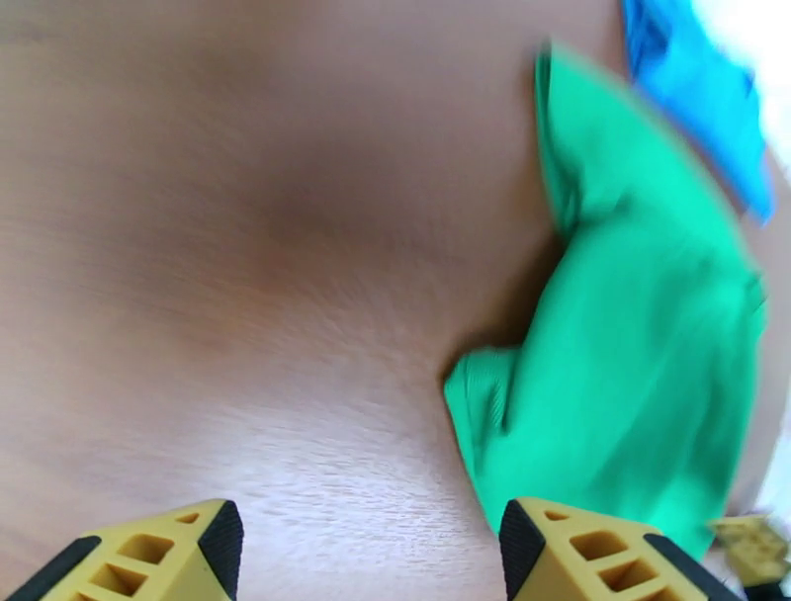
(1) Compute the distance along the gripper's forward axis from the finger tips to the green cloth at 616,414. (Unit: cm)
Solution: approx. 10.7cm
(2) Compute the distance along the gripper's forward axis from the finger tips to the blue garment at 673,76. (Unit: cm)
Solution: approx. 18.7cm
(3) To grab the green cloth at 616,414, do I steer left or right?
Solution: right
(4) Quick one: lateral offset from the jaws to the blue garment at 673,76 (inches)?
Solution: 8.1in right
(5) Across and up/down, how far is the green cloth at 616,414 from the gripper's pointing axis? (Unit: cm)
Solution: 14.5cm right, 7.4cm down
